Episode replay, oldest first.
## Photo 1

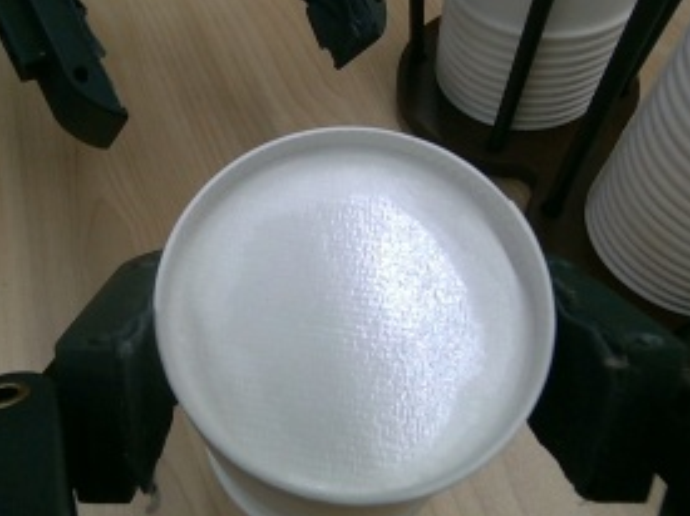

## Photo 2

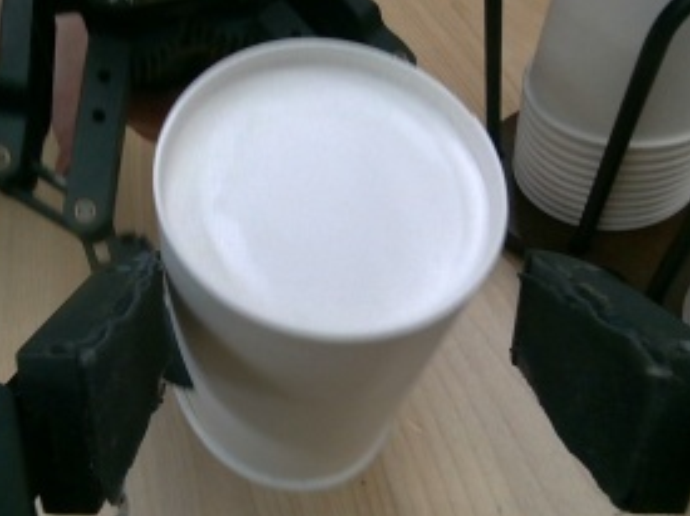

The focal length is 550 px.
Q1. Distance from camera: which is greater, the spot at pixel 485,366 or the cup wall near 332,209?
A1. The spot at pixel 485,366 is further away.

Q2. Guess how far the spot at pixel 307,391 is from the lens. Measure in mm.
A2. The camera is 113 millimeters from the spot at pixel 307,391.

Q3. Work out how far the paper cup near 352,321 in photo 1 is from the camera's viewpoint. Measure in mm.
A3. 81 millimeters from the camera.

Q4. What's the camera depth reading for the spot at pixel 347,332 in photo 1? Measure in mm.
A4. I'd say 81 millimeters.

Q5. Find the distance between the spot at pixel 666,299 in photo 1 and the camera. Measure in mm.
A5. The spot at pixel 666,299 in photo 1 sits about 197 millimeters away.

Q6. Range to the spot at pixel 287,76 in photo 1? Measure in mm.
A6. That's 284 millimeters.

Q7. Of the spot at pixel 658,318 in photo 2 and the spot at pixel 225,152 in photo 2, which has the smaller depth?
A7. The spot at pixel 658,318 in photo 2 is nearer the lens.

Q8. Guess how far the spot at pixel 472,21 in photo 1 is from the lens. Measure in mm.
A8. Looks like 212 millimeters.

